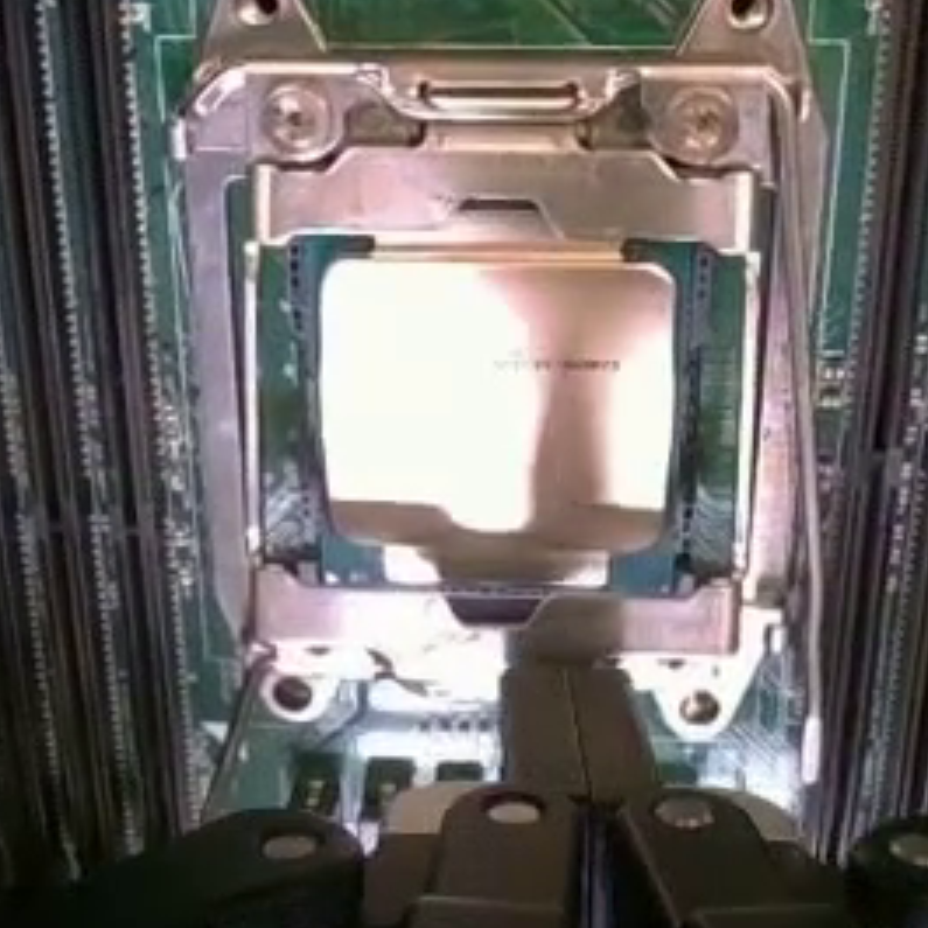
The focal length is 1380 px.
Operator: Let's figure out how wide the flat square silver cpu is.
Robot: 0.043 metres
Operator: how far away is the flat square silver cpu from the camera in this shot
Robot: 0.165 metres
